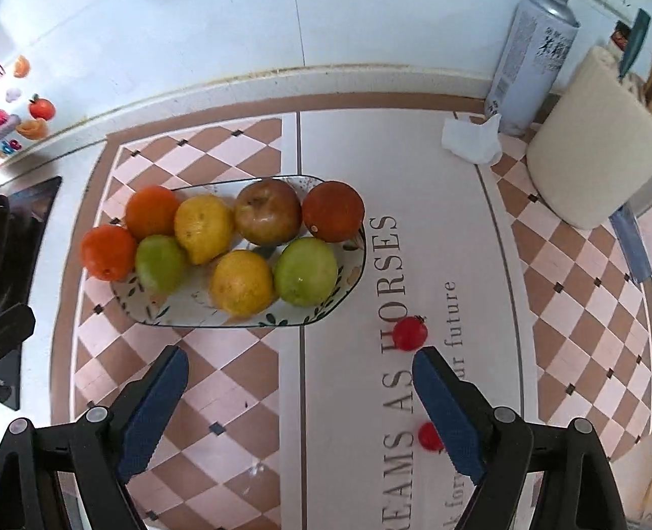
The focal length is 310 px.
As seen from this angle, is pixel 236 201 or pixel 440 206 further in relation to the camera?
pixel 440 206

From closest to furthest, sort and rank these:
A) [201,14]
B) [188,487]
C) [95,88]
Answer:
[188,487], [201,14], [95,88]

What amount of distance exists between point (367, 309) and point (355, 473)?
6.29 inches

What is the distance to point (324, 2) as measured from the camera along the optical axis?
0.271 m

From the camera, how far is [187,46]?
303 mm

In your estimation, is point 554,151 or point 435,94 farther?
point 435,94

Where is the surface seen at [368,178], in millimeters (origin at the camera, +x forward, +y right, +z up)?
(349, 50, 100)

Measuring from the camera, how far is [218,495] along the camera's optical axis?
231 millimetres

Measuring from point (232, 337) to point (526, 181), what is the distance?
410mm

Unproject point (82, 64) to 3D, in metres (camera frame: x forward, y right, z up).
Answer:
(0.268, -0.338, 0.290)

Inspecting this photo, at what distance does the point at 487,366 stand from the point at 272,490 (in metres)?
0.241

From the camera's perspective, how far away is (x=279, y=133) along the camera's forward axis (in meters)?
0.380

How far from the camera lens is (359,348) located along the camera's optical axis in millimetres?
284

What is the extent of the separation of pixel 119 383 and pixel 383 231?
0.337m

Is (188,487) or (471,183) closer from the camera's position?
(188,487)

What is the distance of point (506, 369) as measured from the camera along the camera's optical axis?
10.58 inches

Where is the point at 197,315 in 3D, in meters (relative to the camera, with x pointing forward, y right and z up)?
(0.280, -0.123, -0.049)

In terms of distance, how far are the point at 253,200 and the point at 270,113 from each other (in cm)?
19.8

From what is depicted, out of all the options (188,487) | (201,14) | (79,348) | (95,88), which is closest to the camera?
(188,487)

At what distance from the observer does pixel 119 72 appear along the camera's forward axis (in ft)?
1.013

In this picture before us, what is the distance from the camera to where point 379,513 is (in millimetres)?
224

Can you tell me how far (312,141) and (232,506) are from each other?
42.6 cm

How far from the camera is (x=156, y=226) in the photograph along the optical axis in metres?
0.280
